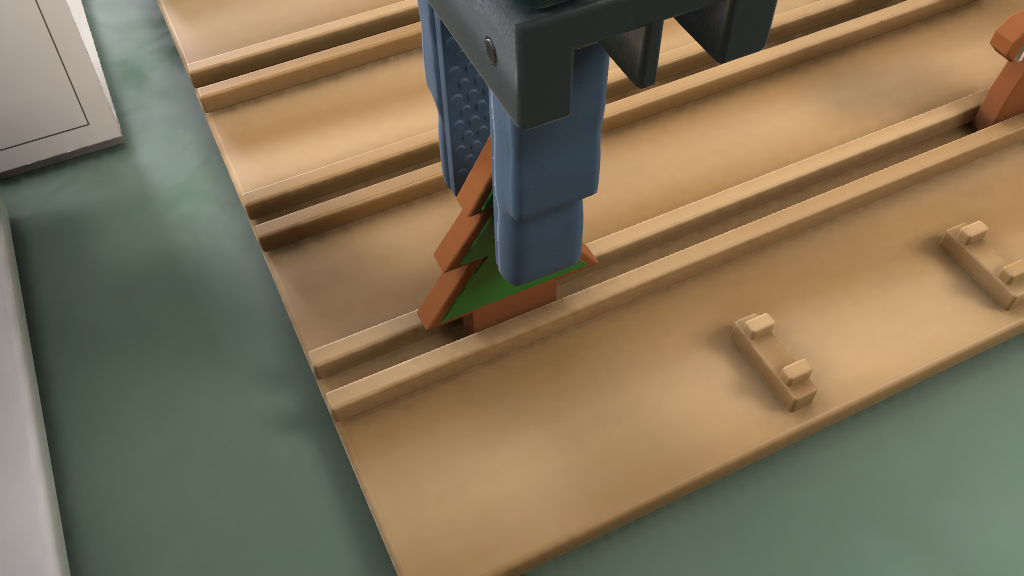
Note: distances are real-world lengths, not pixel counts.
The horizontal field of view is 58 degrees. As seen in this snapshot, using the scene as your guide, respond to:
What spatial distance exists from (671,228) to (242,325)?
0.140 metres

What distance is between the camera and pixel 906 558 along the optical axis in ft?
0.805

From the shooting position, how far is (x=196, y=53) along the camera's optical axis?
1.194ft

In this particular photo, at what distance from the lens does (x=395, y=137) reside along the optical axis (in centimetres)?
33.3

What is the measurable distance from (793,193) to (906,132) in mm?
47

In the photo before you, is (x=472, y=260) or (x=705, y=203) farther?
(x=705, y=203)

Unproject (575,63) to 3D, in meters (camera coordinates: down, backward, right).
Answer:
(-0.043, -0.178, 0.012)

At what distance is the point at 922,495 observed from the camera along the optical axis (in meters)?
0.256

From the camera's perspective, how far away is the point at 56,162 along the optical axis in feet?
1.121

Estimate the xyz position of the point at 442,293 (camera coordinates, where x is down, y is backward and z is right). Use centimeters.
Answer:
(0.2, -25.6, -1.9)

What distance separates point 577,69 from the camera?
0.589 feet

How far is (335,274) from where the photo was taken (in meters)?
0.295

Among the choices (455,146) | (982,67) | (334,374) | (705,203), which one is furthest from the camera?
(982,67)

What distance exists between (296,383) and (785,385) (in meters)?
0.144

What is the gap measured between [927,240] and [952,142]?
4.1cm

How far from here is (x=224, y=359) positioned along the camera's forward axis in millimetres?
287

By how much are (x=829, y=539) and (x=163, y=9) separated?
1.057ft

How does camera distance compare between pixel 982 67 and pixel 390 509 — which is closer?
pixel 390 509

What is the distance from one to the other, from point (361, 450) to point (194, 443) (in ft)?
0.172

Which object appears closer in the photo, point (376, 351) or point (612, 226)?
point (376, 351)

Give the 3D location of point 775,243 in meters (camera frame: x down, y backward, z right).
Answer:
(-0.014, -0.300, 0.085)

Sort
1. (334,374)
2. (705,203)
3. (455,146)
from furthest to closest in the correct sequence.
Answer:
(705,203)
(334,374)
(455,146)

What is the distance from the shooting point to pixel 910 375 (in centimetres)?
26.9
